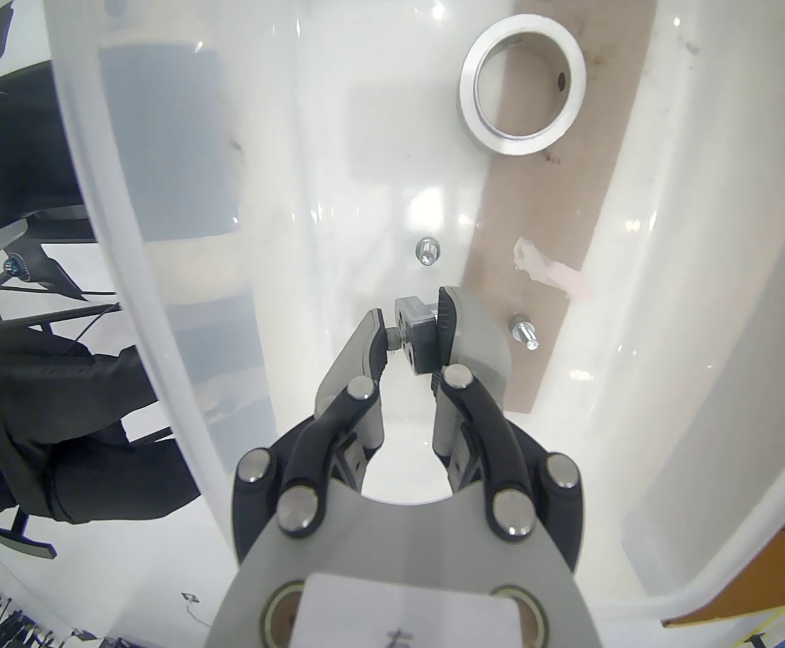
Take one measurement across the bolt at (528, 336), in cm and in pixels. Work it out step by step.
Actual span: about 2.0 cm
Edge pixels: (512, 319), (538, 346)
Span in the image = sqrt((538 - 512)^2 + (346 - 319)^2) = 37 px
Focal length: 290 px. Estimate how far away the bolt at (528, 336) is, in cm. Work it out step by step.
Distance from the camera = focal length * actual span / span in the image = 290 * 2.0 / 37 = 15.7 cm
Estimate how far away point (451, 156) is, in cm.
13.7
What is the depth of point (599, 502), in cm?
23.0
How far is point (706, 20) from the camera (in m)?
0.111
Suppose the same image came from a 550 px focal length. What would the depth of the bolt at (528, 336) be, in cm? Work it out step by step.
Distance from the camera = focal length * actual span / span in the image = 550 * 2.0 / 37 = 29.7 cm
